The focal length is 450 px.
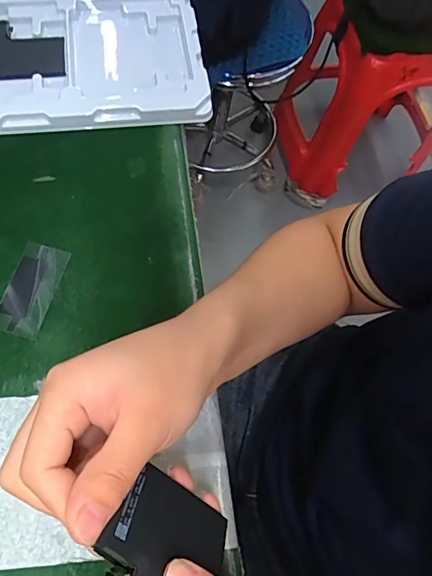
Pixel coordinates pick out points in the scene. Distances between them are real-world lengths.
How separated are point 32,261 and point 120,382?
6.05 inches

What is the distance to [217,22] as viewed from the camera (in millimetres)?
834

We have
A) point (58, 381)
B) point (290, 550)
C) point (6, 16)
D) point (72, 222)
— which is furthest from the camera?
point (6, 16)

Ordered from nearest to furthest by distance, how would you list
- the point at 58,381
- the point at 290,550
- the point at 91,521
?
the point at 91,521, the point at 58,381, the point at 290,550

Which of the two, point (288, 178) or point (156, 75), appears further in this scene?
point (288, 178)

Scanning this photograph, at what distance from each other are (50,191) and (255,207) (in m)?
0.964

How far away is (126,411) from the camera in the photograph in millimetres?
180

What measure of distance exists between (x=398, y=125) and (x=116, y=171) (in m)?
1.083

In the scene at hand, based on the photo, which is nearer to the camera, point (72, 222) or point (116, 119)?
point (72, 222)

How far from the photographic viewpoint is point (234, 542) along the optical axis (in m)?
0.246

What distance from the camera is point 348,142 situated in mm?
1083

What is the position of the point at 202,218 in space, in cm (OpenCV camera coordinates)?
(-4.4, -18.7, 124.2)

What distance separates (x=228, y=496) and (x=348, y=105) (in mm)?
939

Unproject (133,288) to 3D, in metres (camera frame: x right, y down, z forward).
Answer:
(-0.057, 0.001, 0.298)

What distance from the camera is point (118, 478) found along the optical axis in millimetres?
168

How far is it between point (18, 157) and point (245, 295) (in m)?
0.208

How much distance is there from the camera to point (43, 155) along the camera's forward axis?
335 mm

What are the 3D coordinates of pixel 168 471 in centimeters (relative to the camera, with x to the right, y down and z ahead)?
(-2.4, 8.9, 21.1)

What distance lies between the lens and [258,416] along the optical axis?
47.6cm

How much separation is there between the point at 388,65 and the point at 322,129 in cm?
19.4

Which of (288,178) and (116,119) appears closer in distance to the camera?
(116,119)

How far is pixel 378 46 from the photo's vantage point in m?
0.897

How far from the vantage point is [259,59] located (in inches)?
34.86
